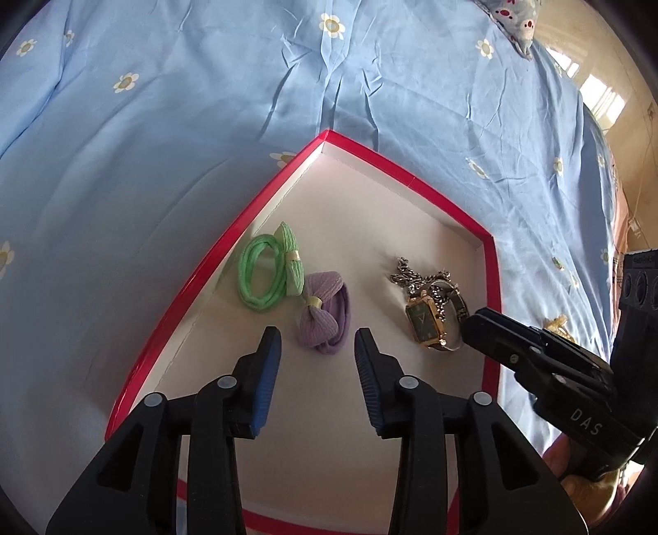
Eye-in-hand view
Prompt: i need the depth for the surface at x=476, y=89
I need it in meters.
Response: 0.316 meters

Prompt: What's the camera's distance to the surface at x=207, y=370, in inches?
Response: 4.7 inches

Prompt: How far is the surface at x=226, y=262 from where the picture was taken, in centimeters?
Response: 14.1 centimeters

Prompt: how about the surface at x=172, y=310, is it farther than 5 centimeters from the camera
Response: yes

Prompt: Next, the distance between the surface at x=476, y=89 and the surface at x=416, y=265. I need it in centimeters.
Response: 41.8 centimeters

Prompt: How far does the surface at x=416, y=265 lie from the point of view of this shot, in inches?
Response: 7.9 inches

